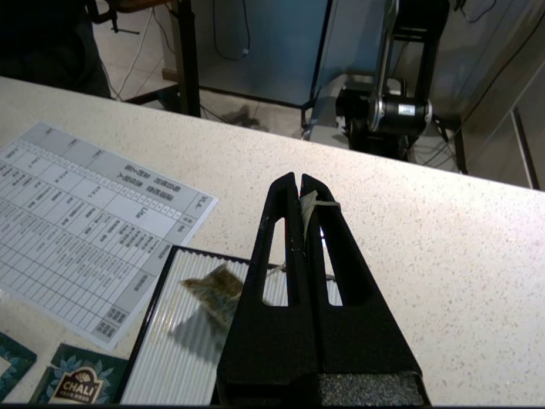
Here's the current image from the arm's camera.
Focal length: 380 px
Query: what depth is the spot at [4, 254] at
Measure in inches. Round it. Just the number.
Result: 16
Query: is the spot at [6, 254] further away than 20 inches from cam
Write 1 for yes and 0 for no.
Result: 0
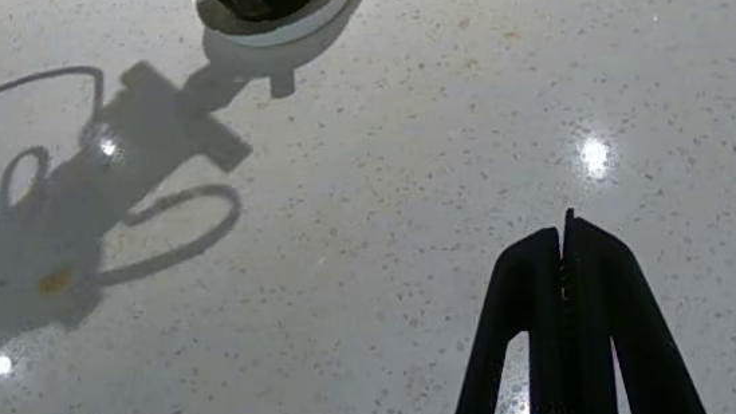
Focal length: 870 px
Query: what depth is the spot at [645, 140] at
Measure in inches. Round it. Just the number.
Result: 16
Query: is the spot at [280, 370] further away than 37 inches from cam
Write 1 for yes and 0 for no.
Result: 0
